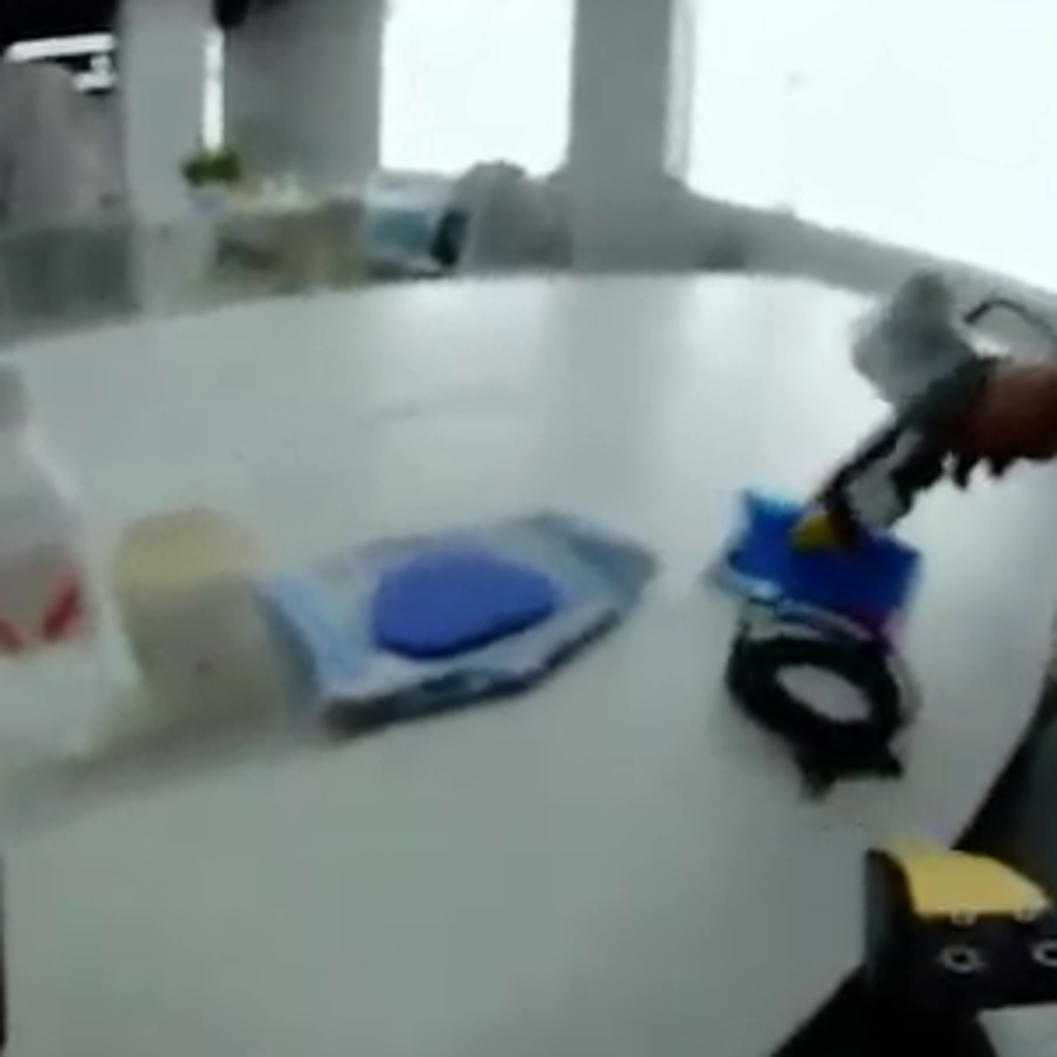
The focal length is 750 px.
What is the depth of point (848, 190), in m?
2.134
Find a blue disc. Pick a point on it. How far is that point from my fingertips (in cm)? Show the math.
Where the fingertips would meet: at (408, 840), depth ≈ 12.4 cm
Blue disc: at (449, 603), depth ≈ 40.2 cm
Forward = object depth - fingertip depth = 40.2 - 12.4 = 27.8 cm
Right of the fingertips ≈ 1.7 cm
Down from the fingertips ≈ -2.3 cm
Total distance = sqrt(forward^2 + right^2 + down^2) = sqrt(27.8^2 + 1.7^2 + (-2.3)^2) = 27.9 cm
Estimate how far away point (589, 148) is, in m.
3.008
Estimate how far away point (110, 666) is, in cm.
36.1
